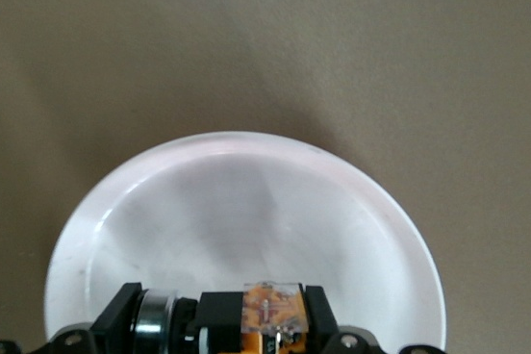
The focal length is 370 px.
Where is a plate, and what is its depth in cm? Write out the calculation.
Location: (219, 211)
Endpoints: (62, 230), (427, 249)
Apparent size = sqrt((427 - 62)**2 + (249 - 230)**2) = 365 px
Real size ~ 16.3 cm
Distance = focal length * real size / apparent size = 370 * 16.3 / 365 = 16.5 cm
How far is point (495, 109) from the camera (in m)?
0.17
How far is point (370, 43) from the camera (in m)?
0.17
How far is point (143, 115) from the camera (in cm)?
18.0
